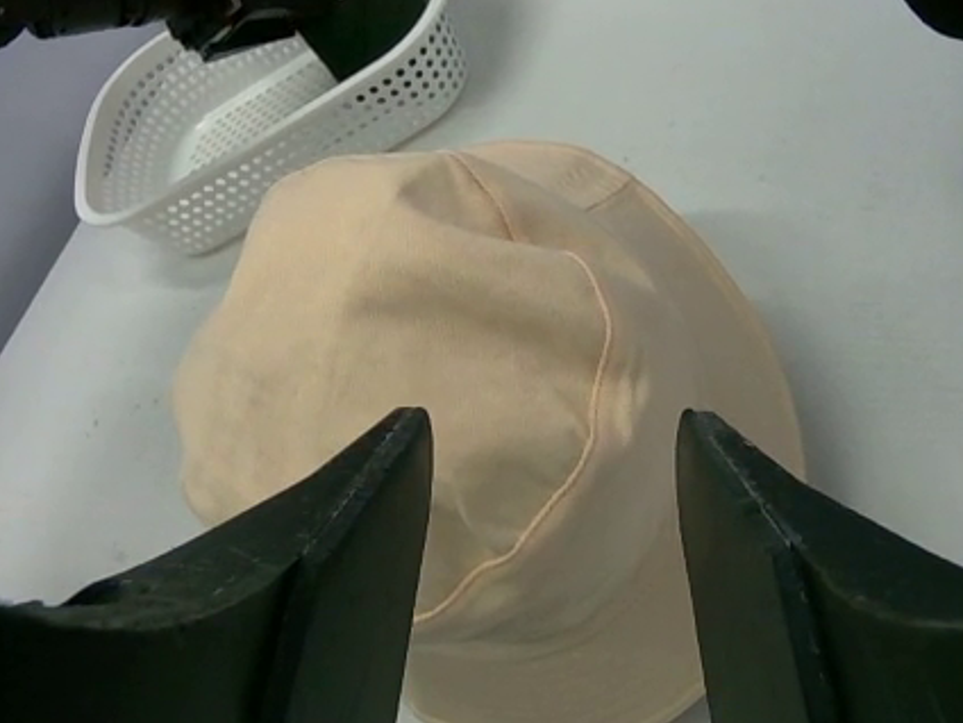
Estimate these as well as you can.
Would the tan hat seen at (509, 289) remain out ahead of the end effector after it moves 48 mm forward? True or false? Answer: true
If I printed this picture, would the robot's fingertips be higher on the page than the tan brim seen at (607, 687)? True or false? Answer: true
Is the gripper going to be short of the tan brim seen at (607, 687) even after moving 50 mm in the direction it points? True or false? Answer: false
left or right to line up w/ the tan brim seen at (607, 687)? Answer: right
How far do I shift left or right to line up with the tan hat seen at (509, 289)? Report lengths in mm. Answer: 10 mm left
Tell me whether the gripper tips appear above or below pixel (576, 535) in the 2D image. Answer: above
